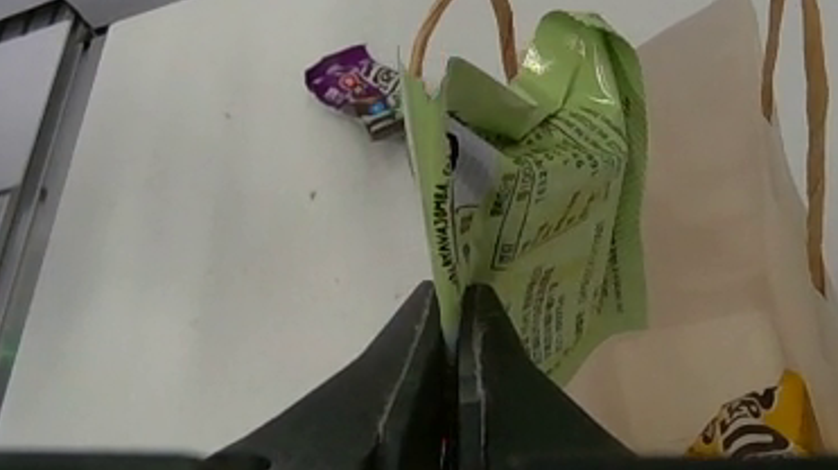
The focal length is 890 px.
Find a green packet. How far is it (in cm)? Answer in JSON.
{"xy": [531, 161], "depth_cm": 14.6}
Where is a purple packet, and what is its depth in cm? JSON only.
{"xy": [346, 82], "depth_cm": 58.2}
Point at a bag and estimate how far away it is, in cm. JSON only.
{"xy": [744, 369], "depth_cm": 39.4}
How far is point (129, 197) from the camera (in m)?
0.62
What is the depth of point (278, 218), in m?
0.56
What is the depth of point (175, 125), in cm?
65.1
